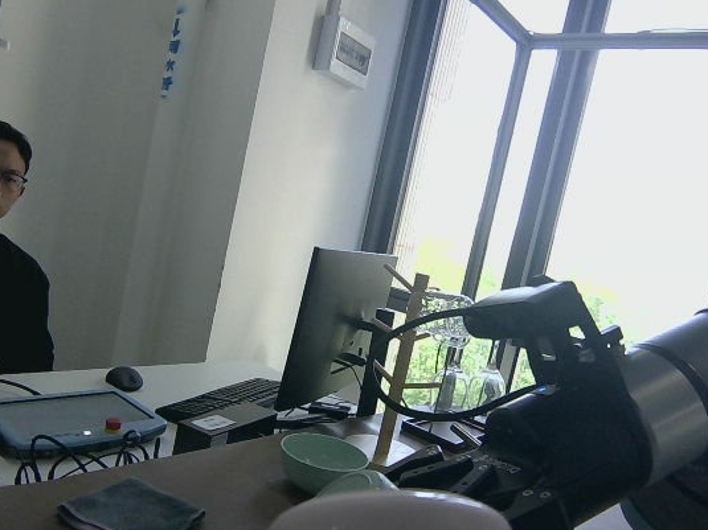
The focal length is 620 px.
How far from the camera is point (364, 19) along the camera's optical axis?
9.625ft

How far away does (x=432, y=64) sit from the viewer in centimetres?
329.9

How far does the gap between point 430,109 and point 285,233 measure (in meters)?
1.14

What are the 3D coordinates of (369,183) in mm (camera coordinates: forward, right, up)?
(3322, 85, 439)

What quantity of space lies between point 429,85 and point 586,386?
3.13 meters

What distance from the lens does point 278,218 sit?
9.126 feet

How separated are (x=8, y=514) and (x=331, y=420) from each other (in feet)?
2.80

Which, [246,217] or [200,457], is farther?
[246,217]

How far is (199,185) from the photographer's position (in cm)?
260.9

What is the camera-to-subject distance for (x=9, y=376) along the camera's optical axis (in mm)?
1399

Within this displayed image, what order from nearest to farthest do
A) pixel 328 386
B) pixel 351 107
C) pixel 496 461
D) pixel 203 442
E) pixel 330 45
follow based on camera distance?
pixel 496 461, pixel 203 442, pixel 328 386, pixel 330 45, pixel 351 107

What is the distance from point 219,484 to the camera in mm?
854

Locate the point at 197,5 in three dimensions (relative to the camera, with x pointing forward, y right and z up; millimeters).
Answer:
(2574, -646, 1072)

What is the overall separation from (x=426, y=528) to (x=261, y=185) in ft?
8.36

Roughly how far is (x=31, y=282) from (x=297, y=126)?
54.19 inches

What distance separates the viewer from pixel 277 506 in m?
0.83

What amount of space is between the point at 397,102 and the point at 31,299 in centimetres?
217.6

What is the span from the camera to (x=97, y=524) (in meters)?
0.68

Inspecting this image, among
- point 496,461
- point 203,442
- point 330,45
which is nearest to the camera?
point 496,461

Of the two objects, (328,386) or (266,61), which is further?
(266,61)

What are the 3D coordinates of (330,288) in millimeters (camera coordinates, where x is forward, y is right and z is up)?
(1179, -46, -46)

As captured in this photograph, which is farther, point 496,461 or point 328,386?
point 328,386

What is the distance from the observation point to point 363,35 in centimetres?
285.4
